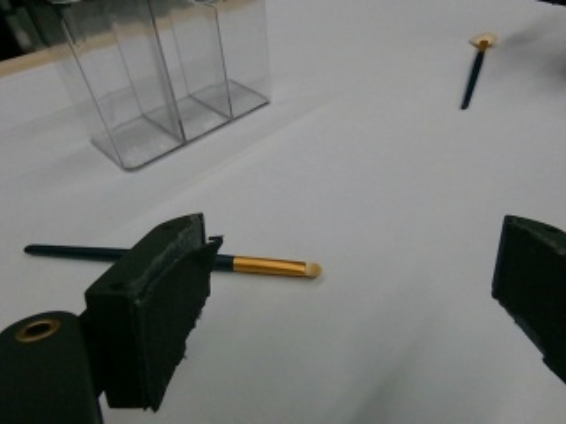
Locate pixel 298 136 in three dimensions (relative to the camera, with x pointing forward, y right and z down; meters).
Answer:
(0.275, 0.011, -0.054)

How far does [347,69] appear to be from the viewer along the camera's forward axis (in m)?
0.350

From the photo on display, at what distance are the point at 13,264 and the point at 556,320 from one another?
9.10 inches

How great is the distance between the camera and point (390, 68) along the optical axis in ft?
1.154

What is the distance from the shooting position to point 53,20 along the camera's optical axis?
0.196 metres

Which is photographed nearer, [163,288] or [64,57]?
[163,288]

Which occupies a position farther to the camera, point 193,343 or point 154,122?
point 154,122

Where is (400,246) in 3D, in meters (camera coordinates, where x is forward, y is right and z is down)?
(0.199, 0.063, 0.018)

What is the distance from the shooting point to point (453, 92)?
316mm

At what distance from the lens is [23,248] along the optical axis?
0.693ft

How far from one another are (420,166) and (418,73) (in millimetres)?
142

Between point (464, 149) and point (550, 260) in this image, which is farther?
point (464, 149)

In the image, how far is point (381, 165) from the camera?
250 mm

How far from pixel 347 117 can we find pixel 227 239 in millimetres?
145

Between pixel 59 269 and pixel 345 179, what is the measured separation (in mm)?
164

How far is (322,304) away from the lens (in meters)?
0.177

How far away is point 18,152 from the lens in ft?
0.899

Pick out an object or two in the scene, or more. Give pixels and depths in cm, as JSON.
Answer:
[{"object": "organizer", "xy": [163, 80], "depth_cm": 23.6}, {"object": "brush", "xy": [253, 264], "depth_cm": 18.9}]
